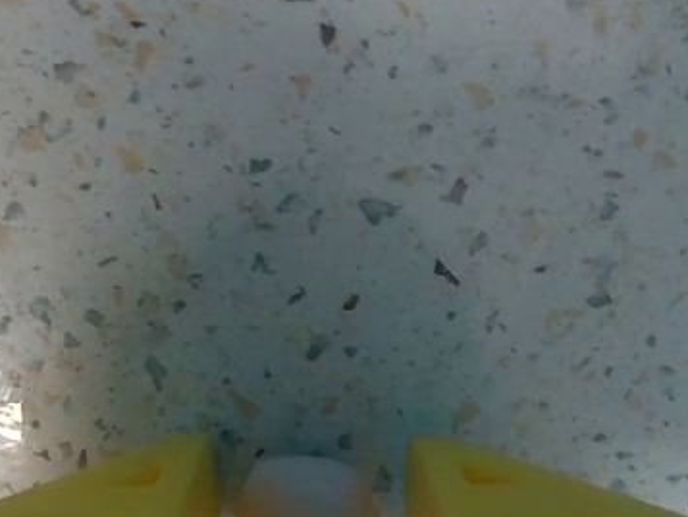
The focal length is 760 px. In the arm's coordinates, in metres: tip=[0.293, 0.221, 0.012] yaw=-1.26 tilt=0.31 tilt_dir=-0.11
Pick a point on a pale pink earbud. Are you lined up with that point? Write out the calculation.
Pale pink earbud: at (305, 506)
Going straight down, the gripper lands at: (308, 475)
Error right in the image ~ -0.002 m
Error up in the image ~ -0.002 m
Image right, in the arm's axes = (cos(yaw), sin(yaw)) = (cos(-1.26), sin(-1.26)) = (0.306, -0.952)
Image up, in the arm's axes = (-sin(yaw), cos(yaw)) = (0.952, 0.306)
Move = error right * image right + error up * image up = -0.002 * (0.306, -0.952) + (-0.002) * (0.952, 0.306) = (-0.003, 0.001) m
New position = tip + move = (0.293, 0.221) + (-0.003, 0.001) = (0.290, 0.222) m
Distance to move = sqrt((-0.003)**2 + 0.001**2) = 0.003 m
Lined up (within 0.02 m)? 0.003 < 0.02, so yes
